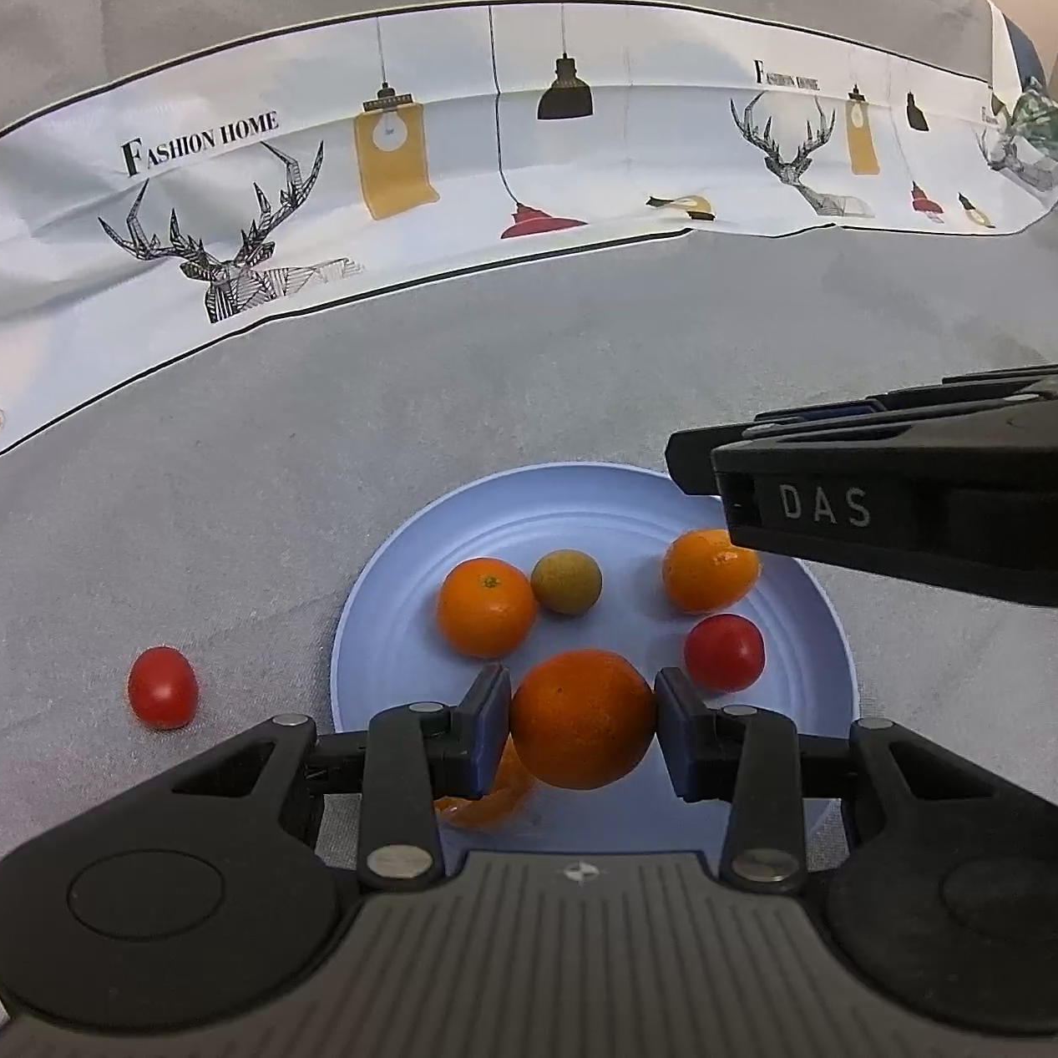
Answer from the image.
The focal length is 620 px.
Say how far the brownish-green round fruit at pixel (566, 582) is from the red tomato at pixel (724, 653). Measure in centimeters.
6.8 cm
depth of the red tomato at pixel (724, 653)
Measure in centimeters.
23.2 cm
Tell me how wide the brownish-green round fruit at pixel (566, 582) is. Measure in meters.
0.029 m
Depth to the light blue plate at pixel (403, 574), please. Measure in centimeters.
24.6 cm
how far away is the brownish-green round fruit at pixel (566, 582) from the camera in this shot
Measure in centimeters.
24.7 cm
